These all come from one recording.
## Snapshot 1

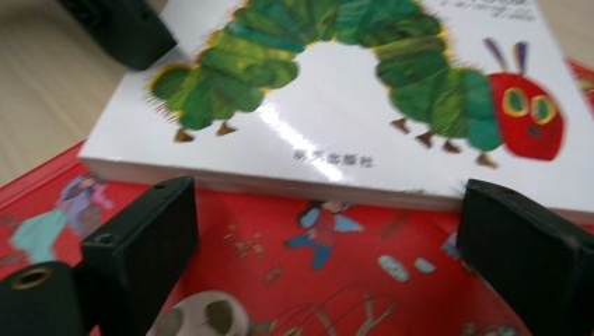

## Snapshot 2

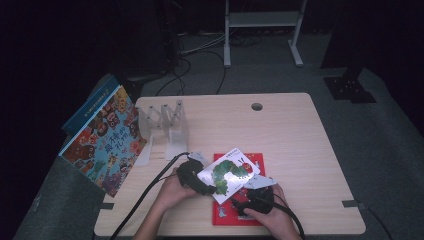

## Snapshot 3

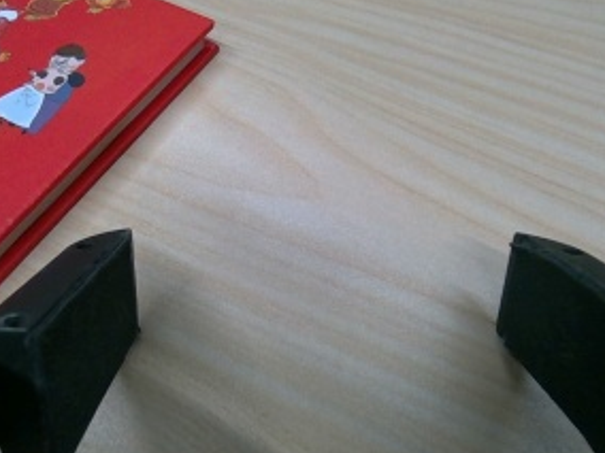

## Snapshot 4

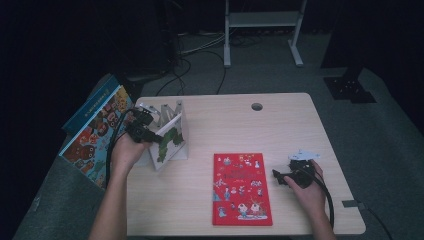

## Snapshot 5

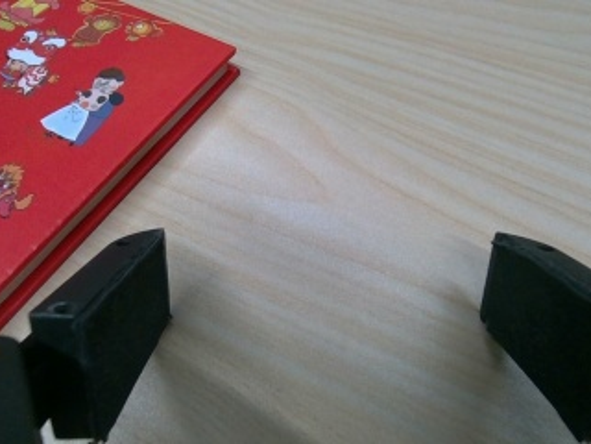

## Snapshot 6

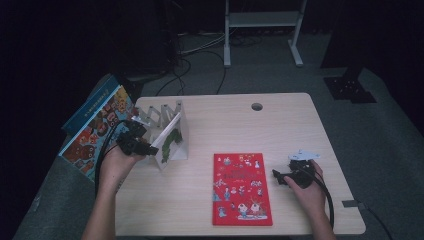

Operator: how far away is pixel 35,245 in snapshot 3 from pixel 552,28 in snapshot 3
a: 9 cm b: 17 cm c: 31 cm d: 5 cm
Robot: b
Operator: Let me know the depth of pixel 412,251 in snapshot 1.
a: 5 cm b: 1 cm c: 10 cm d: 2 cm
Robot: c
